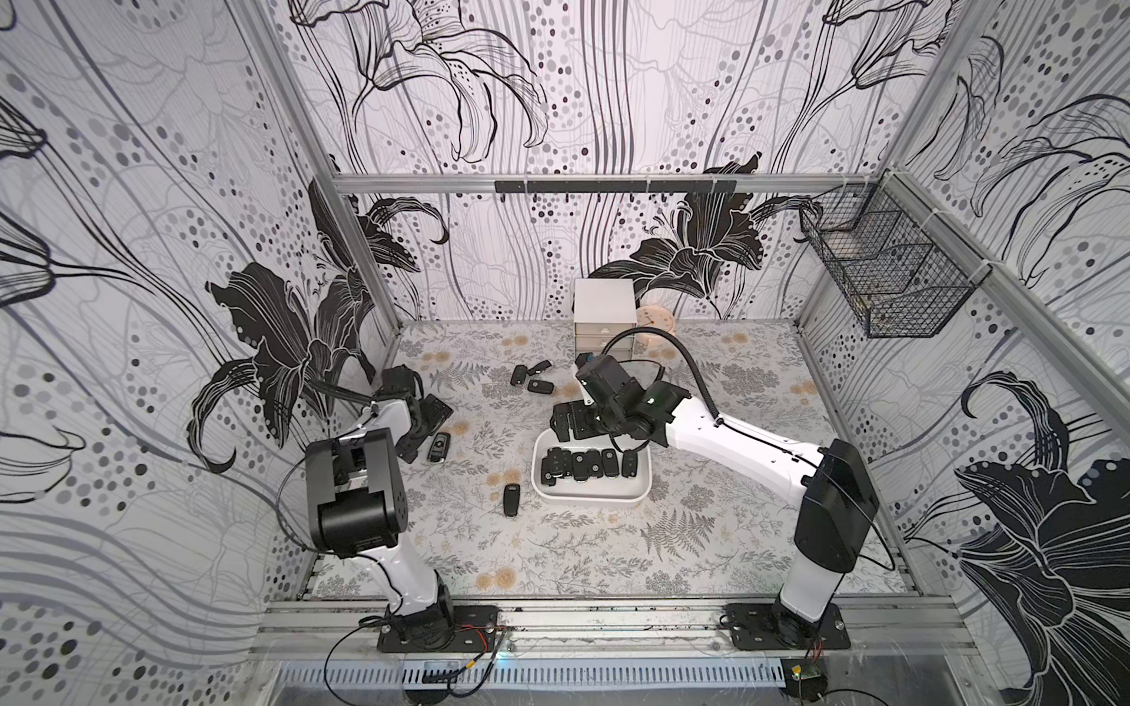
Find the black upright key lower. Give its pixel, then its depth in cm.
(512, 492), 90.4 cm
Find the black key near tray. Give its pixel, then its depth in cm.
(551, 463), 93.2 cm
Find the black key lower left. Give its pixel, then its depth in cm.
(566, 455), 95.5 cm
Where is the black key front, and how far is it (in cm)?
(580, 462), 94.2 cm
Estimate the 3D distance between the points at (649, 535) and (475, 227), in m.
0.798
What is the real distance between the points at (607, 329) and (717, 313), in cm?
39.9
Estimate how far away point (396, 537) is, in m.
0.506
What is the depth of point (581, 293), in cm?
109.9
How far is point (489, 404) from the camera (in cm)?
106.2
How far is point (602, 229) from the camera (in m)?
1.054
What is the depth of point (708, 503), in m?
0.897
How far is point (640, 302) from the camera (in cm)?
122.5
